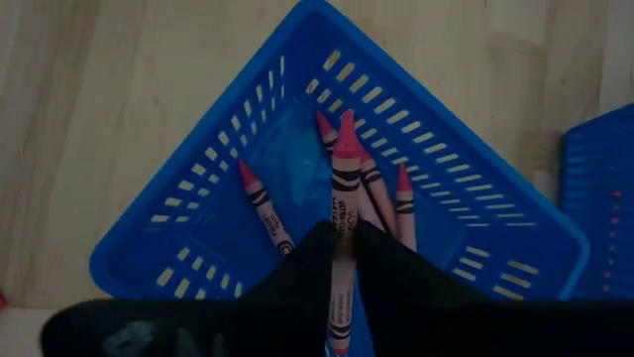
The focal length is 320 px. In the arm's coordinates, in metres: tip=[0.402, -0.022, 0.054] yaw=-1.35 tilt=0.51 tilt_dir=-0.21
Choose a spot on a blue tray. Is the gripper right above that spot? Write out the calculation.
Blue tray: pixel (188, 247)
Where the gripper would land: (314, 230)
Error right in the picture ≈ -0.059 m
Error up in the picture ≈ -0.006 m
Picture right, in the arm's axes = (cos(yaw), sin(yaw)) = (cos(-1.35), sin(-1.35)) = (0.219, -0.976)
Picture up, in the arm's axes = (-sin(yaw), cos(yaw)) = (0.976, 0.219)
Move = error right * picture right + error up * picture up = -0.059 * (0.219, -0.976) + (-0.006) * (0.976, 0.219) = (-0.019, 0.056) m
Target = tip + move = (0.402, -0.022) + (-0.019, 0.056) = (0.383, 0.034) m
Distance to move = sqrt((-0.019)^2 + 0.056^2) = 0.059 m
Lined up (within 0.02 m)? 0.059 >= 0.02, so no
